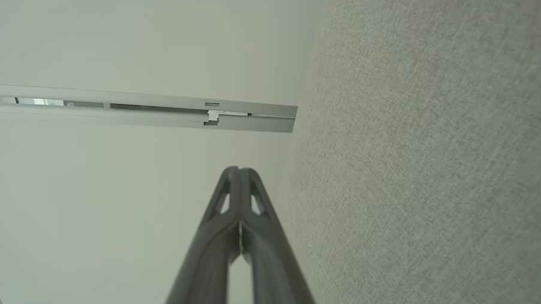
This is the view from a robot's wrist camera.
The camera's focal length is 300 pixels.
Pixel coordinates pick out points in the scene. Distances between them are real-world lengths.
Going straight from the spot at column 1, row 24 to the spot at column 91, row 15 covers 5.6 inches.
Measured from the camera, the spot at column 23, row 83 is 16.9 inches away.
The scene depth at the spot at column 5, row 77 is 16.5 inches.
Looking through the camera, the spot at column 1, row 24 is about 15.5 inches away.
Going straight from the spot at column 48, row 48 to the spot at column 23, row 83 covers 2.9 inches.
